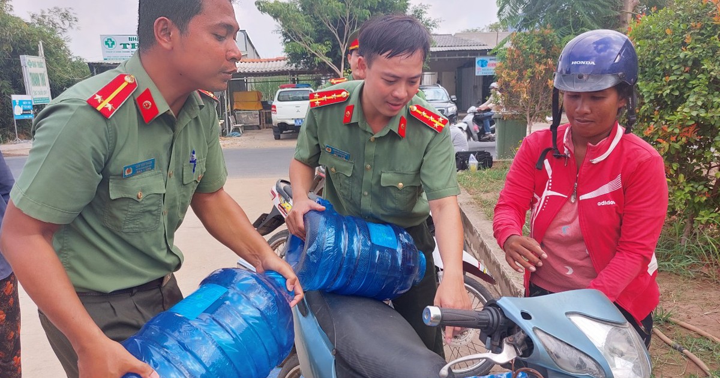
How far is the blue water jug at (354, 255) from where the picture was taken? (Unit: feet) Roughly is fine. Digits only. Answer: 7
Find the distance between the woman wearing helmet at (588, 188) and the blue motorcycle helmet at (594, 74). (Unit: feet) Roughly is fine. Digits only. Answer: 1
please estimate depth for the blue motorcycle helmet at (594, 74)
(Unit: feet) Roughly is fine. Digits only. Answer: 6
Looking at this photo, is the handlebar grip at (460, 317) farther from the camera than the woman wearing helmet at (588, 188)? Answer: no
